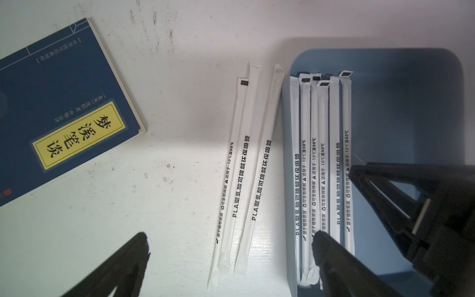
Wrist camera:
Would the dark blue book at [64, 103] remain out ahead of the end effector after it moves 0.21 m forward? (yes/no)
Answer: no
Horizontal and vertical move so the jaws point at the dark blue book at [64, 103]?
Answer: 0.181 m to the left, 0.047 m up
